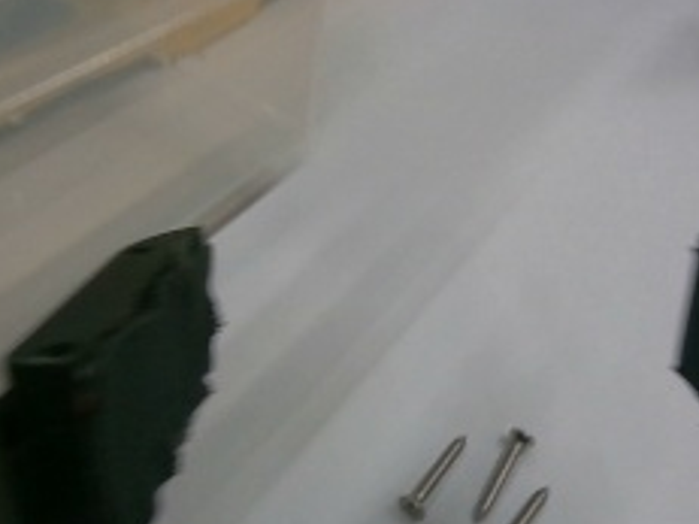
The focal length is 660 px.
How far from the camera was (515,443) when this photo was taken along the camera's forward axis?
0.536 feet

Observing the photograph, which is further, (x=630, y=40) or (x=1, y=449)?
(x=630, y=40)

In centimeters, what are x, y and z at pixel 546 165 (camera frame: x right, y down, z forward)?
(7.2, -3.5, 23.4)

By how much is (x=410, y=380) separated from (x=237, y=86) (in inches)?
5.33

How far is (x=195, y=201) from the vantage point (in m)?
0.209

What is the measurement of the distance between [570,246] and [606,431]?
0.064m

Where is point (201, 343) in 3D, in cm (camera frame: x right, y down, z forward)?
(-2.1, 1.1, 9.4)

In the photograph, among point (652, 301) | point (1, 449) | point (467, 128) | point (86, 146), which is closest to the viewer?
point (1, 449)

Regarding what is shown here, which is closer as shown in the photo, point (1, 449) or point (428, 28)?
point (1, 449)

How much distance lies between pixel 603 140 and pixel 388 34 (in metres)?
0.101

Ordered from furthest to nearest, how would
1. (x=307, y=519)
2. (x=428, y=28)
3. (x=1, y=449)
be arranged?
(x=428, y=28), (x=307, y=519), (x=1, y=449)

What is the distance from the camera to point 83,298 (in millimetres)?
80

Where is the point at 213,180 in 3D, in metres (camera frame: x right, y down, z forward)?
(-0.044, -0.027, 0.216)

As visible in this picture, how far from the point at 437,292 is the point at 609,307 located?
5.3cm

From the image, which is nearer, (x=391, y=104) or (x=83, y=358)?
(x=83, y=358)

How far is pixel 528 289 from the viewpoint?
19.7 centimetres

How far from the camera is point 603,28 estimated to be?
11.73 inches

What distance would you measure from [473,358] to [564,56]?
0.165m

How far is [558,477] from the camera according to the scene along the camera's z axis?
16.1 cm

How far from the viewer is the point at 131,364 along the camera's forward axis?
0.073m

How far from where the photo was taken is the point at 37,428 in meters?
0.069

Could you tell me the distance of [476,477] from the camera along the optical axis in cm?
15.9

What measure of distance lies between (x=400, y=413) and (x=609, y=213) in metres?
0.108
